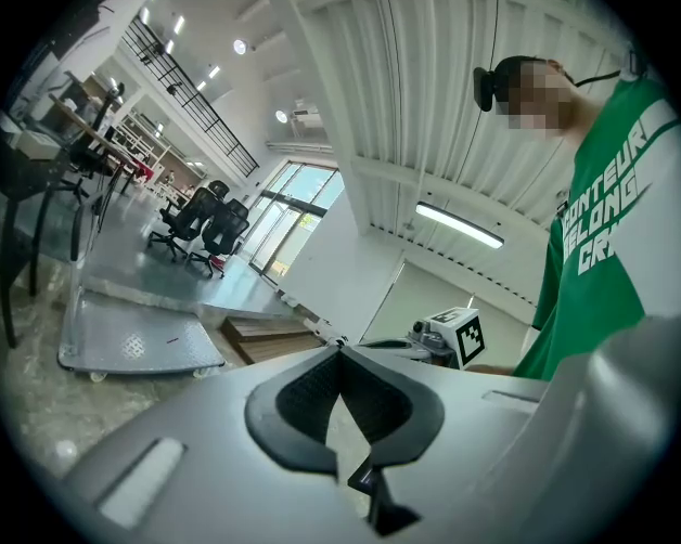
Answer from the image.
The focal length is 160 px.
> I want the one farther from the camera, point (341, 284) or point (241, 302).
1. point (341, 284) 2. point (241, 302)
1.
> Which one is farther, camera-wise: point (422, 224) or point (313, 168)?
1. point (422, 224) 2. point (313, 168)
2.
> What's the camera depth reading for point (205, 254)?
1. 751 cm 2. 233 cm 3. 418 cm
2.
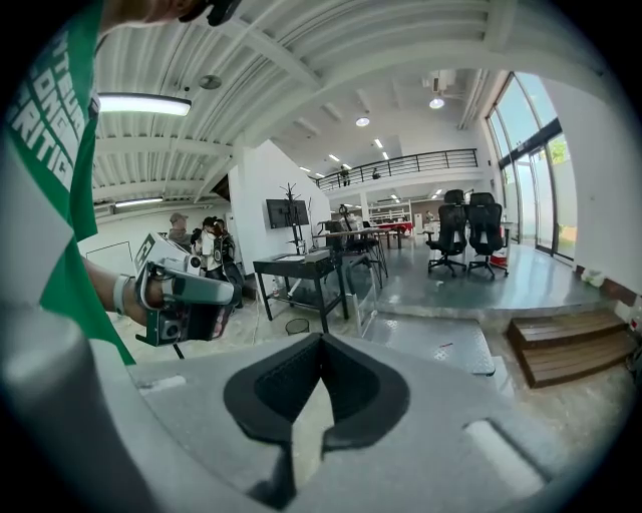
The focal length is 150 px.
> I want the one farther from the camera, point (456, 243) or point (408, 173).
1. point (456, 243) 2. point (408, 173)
2.
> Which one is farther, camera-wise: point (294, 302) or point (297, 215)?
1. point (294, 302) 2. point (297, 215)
2.
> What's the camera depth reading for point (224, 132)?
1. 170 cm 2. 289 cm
1.
